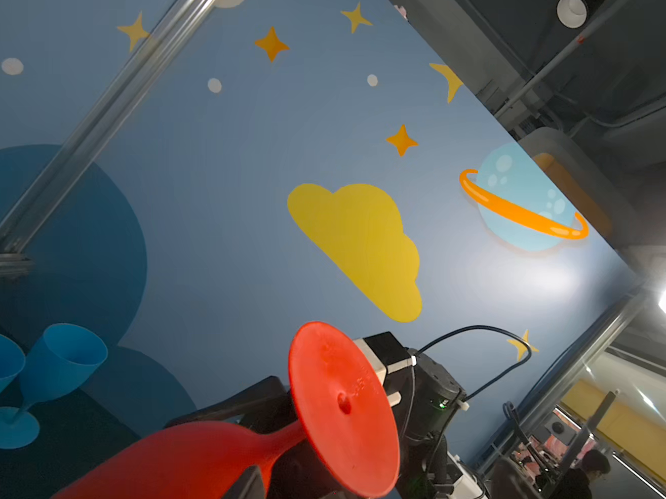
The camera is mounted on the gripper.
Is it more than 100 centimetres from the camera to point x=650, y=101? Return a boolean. True
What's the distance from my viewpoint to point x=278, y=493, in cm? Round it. 22 centimetres.
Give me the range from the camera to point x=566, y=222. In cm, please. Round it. 68 centimetres.
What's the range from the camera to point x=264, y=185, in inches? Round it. 28 inches.
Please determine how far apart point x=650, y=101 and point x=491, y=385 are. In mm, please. 2514 millimetres.
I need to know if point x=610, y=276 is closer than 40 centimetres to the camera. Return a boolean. False
